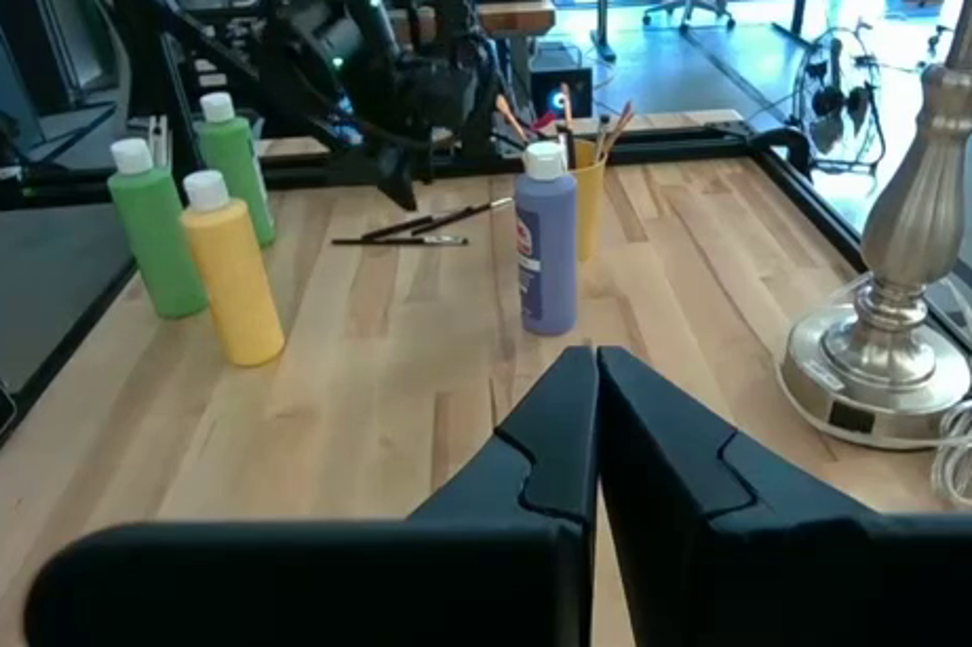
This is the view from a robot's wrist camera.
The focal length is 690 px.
Input: What's the purple bottle's width? (in centimeters) Round it.
Output: 5
Input: What's nearer the camera in this picture, the yellow cup or the label at x=530, y=239?
Output: label
Input: camera to the purple bottle distance pls
(in centimeters) Round it.
Output: 53
